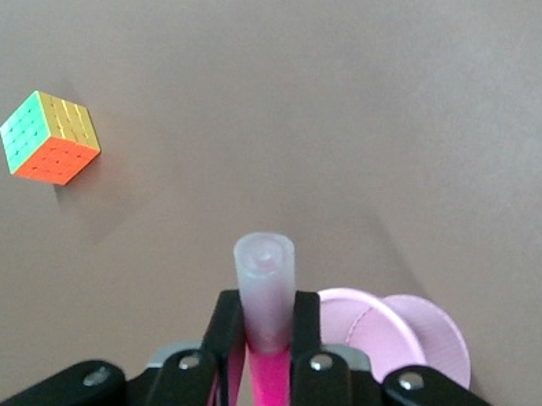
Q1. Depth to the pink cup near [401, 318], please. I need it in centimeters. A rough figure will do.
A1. 25 cm

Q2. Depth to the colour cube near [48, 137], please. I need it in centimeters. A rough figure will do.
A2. 48 cm

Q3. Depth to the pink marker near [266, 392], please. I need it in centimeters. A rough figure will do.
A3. 16 cm

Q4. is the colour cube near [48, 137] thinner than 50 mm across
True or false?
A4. False

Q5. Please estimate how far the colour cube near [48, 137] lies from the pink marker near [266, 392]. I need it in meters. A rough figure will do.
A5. 0.39 m

